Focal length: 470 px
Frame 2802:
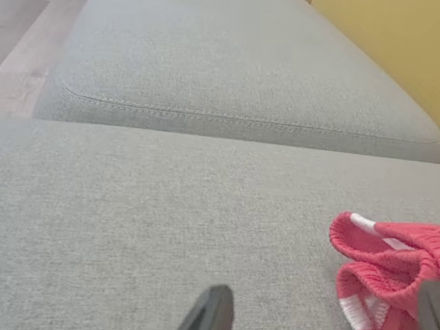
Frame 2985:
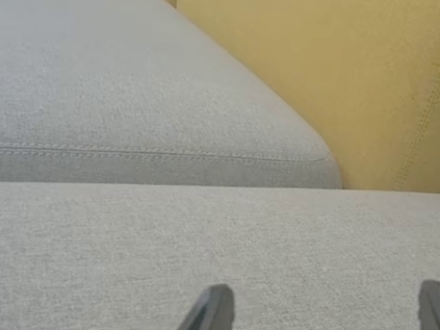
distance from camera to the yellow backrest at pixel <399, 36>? around 59.0 cm
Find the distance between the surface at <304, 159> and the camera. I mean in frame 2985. around 59.9 cm
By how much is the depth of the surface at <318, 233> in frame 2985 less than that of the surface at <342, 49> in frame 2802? 57.0 cm
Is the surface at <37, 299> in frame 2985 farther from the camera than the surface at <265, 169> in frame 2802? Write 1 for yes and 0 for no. 0
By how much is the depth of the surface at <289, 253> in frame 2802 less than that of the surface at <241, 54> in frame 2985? 75.4 cm
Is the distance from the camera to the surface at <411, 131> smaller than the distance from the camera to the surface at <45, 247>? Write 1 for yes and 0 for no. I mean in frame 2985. 0
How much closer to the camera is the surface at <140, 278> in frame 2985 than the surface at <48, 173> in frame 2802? 9.1 cm
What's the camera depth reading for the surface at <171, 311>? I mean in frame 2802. around 23.0 cm
